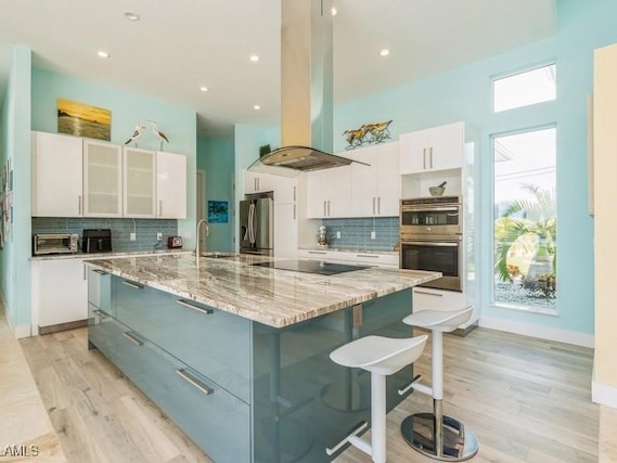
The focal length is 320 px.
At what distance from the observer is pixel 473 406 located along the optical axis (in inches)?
82.6

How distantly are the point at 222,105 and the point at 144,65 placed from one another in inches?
57.0

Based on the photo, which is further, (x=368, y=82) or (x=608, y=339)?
(x=368, y=82)

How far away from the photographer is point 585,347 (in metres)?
3.11

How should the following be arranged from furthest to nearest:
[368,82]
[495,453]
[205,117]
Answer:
1. [205,117]
2. [368,82]
3. [495,453]

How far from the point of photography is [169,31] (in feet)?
10.4

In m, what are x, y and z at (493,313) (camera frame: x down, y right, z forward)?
(0.95, 2.15, 3.71)

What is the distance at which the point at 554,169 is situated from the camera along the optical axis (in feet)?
11.1

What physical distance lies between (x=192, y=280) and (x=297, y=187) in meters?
3.44

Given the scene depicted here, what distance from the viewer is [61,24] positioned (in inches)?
120

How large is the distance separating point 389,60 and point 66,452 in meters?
4.34

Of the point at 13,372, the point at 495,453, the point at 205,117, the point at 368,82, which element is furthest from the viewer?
the point at 205,117

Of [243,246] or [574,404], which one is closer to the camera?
[574,404]

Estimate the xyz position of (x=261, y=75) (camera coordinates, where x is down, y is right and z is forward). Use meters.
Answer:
(-2.00, -0.60, 4.12)

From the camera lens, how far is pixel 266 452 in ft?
4.18

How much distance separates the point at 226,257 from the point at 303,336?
71.7 inches

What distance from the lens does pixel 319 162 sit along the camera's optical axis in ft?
9.29

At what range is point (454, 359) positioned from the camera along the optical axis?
285cm

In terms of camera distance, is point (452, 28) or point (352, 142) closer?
point (452, 28)

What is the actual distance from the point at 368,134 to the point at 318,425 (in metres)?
4.09

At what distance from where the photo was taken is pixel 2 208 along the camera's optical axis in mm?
4812

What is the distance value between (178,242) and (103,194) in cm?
123

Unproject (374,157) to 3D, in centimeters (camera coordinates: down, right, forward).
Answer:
(-99, 89, 430)
